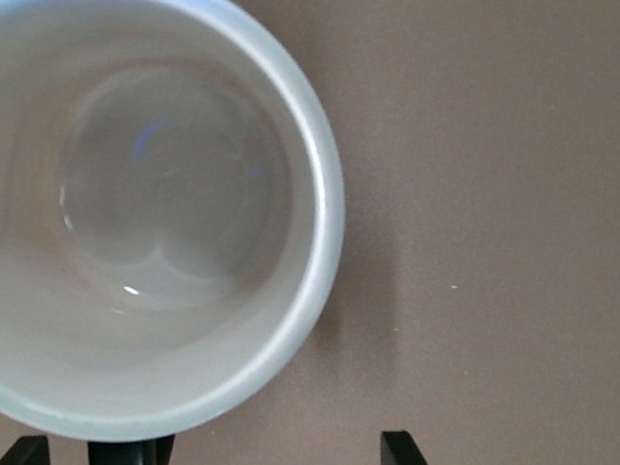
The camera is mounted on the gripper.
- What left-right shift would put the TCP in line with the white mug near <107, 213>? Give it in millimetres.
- left by 40 mm
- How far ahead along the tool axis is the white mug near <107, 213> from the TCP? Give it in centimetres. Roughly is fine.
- roughly 4 cm
